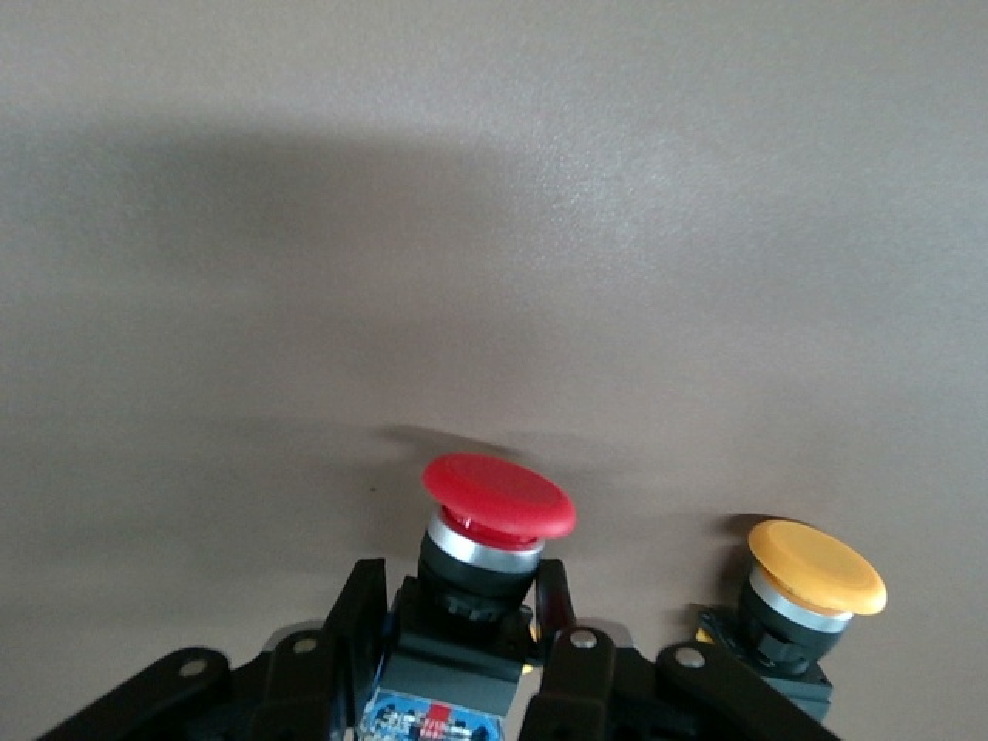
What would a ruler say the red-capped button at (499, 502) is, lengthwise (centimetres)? ~3.9 centimeters
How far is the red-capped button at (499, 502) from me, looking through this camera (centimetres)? ~14.2 centimeters
